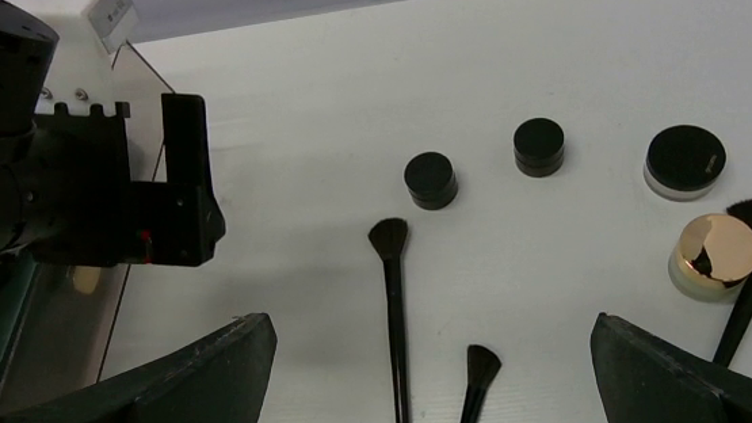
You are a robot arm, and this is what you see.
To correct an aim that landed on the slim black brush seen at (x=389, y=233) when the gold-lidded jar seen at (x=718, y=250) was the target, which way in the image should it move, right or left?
right
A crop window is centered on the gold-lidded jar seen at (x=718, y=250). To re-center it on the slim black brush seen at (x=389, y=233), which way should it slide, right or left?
left
